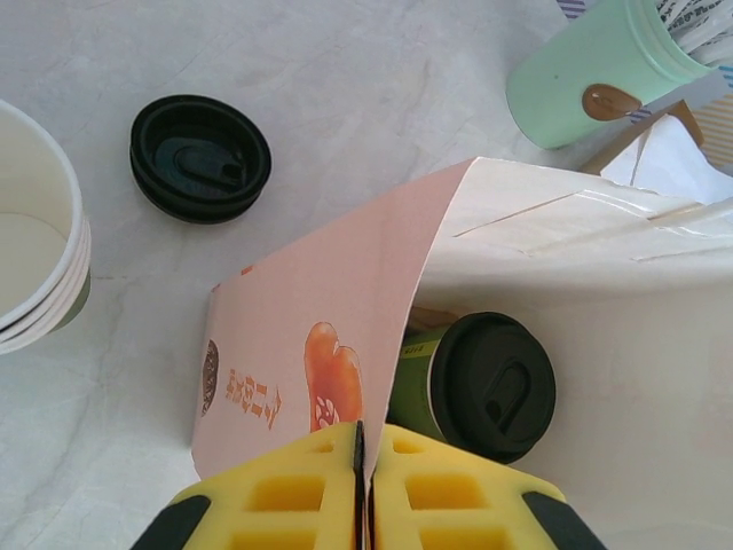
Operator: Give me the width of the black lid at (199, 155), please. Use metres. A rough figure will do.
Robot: 0.09 metres
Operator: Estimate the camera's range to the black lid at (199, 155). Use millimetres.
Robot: Roughly 313 millimetres.
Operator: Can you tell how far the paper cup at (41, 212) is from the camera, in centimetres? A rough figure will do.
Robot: Somewhere near 23 centimetres.
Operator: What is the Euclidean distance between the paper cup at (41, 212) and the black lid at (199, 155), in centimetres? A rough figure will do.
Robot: It comes to 11 centimetres.
